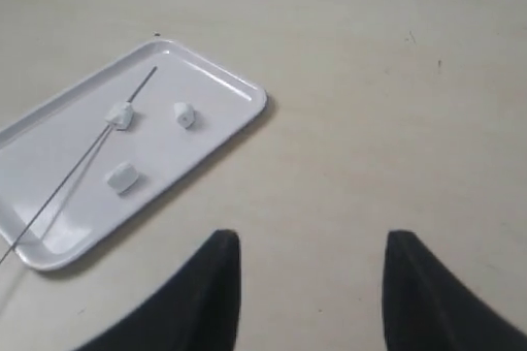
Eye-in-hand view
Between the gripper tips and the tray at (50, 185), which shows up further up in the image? The tray at (50, 185) is further up in the image.
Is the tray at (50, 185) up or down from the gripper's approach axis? Move down.
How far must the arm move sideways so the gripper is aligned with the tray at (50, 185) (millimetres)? Looks like 243 millimetres left.
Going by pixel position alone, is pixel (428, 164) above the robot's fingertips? Yes.
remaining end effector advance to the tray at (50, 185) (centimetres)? Around 33.0 centimetres to go.
